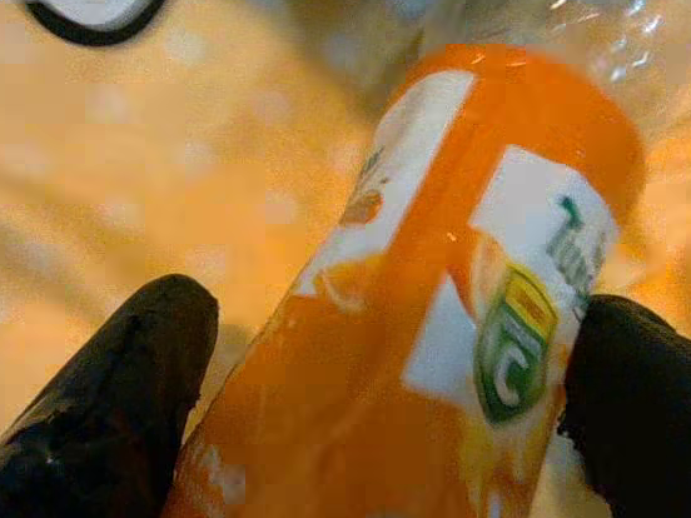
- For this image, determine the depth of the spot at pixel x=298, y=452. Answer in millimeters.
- Estimated at 65 millimeters.
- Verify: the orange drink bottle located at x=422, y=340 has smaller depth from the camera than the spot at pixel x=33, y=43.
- Yes.
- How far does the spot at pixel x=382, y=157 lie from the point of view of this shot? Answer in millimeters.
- Somewhere near 86 millimeters.
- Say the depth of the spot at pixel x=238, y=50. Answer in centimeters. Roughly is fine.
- Around 13 centimeters.
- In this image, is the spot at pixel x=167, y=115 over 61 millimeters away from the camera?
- Yes.
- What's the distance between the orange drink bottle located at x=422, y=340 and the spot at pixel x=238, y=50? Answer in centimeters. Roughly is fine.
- roughly 9 centimeters
